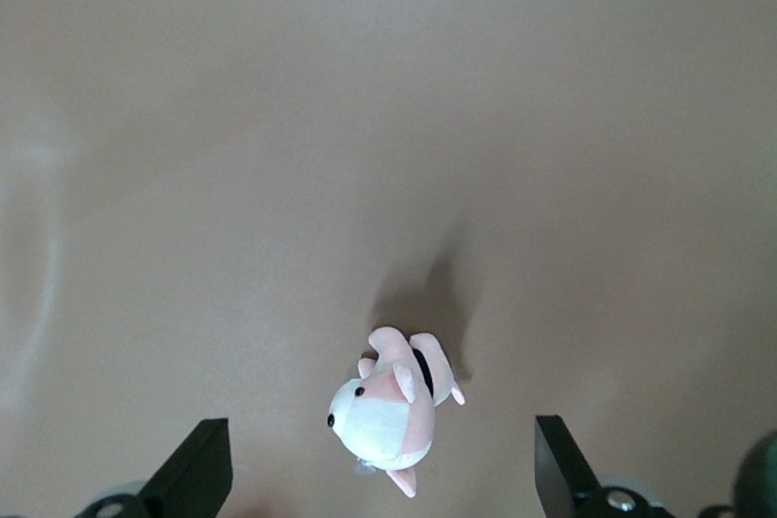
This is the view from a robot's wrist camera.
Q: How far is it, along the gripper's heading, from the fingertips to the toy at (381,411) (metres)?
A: Around 0.350 metres to go.
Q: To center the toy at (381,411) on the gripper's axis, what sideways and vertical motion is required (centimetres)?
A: It's 2.1 centimetres left and 16.1 centimetres down in the gripper's frame.
